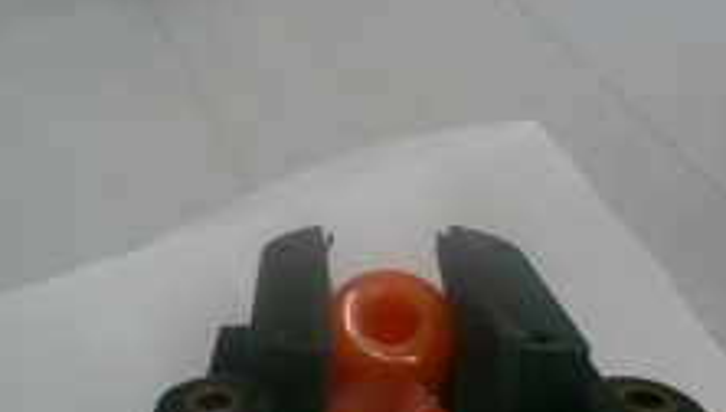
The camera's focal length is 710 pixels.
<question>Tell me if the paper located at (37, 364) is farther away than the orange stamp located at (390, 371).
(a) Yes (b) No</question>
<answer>a</answer>
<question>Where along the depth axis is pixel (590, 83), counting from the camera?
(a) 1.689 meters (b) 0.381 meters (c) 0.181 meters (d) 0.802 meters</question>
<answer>c</answer>
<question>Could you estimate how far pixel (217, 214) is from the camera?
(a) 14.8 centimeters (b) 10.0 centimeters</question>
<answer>a</answer>
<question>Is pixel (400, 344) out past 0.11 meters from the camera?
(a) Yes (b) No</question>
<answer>b</answer>
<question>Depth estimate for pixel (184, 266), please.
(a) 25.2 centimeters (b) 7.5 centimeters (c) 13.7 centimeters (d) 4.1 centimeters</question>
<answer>c</answer>
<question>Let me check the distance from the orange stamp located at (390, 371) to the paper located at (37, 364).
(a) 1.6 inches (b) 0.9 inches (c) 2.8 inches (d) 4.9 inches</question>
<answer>c</answer>
